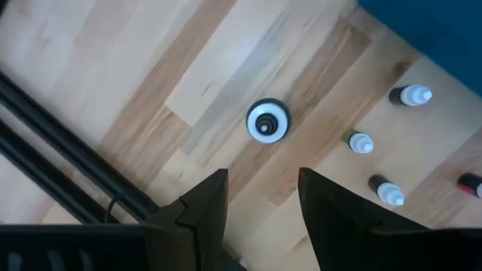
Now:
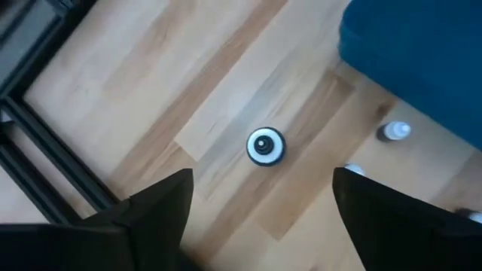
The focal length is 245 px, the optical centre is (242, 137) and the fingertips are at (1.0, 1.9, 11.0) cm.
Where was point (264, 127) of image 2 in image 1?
[266, 100]
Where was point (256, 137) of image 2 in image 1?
[257, 115]
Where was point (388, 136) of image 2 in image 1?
[405, 102]
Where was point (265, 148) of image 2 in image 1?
[268, 131]
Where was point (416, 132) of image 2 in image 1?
[437, 94]
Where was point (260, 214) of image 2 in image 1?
[261, 181]
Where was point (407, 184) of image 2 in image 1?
[414, 151]
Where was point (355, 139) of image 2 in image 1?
[365, 102]
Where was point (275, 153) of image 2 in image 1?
[278, 134]
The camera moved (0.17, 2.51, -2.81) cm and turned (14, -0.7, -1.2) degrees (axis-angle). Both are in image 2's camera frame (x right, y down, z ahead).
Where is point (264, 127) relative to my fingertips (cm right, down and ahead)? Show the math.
Match in image 1: (266, 100)
Lens distortion: small
Without the rotation = (266, 100) rotated by (-14, 0.7, 1.2) degrees = (269, 161)
Parallax in y = 161 - 127 = 34 px
Pixels from centre = 161 - 137 = 24 px
Depth = (focal length * move down - pixels from centre * move ahead) / parallax = (245 * 2.51 - 24 * (-2.81)) / 34 = (614.95 - (-67.44)) / 34 = 682.39 / 34 = 20.1 cm
Right of the camera = (x - centre x) * depth / focal length = (264 - 242) * 20.1 / 245 = 1.8 cm
Down from the camera = (y - centre y) * depth / focal length = (127 - 137) * 20.1 / 245 = -0.8 cm
Offset = (right, down, depth) - fingertips = (1.8, -0.8, 20.1) - (1.0, 1.9, 11.0) = (0.8, -2.7, 9.1) cm
If I closed now, would that point be between the fingertips? no
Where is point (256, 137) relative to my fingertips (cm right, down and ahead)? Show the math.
Match in image 1: (257, 115)
Lens distortion: small
Without the rotation = (257, 115) rotated by (-14, 0.7, 1.2) degrees = (260, 176)
Parallax in y = 176 - 137 = 39 px
Pixels from centre = 176 - 137 = 39 px
Depth = (focal length * move down - pixels from centre * move ahead) / parallax = (245 * 2.51 - 39 * (-2.81)) / 39 = (614.95 - (-109.59)) / 39 = 724.54 / 39 = 18.6 cm
Right of the camera = (x - centre x) * depth / focal length = (256 - 242) * 18.6 / 245 = 1.1 cm
Down from the camera = (y - centre y) * depth / focal length = (137 - 137) * 18.6 / 245 = 0.0 cm
Offset = (right, down, depth) - fingertips = (1.1, 0.0, 18.6) - (1.0, 1.9, 11.0) = (0.1, -1.9, 7.6) cm
If I closed now, would that point be between the fingertips? no
